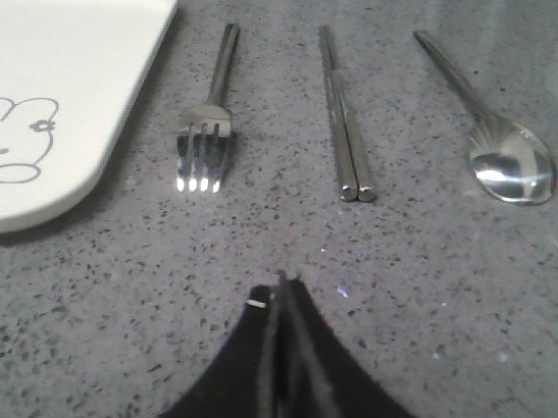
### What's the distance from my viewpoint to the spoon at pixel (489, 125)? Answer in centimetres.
Approx. 25.5 centimetres.

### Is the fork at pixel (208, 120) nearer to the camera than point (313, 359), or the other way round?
Point (313, 359).

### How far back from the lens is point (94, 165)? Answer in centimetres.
Approx. 19.5 centimetres.

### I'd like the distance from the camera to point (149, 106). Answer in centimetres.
Approx. 26.0 centimetres.

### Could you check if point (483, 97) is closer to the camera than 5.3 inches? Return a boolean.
False

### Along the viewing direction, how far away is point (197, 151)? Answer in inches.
Approx. 8.7 inches.

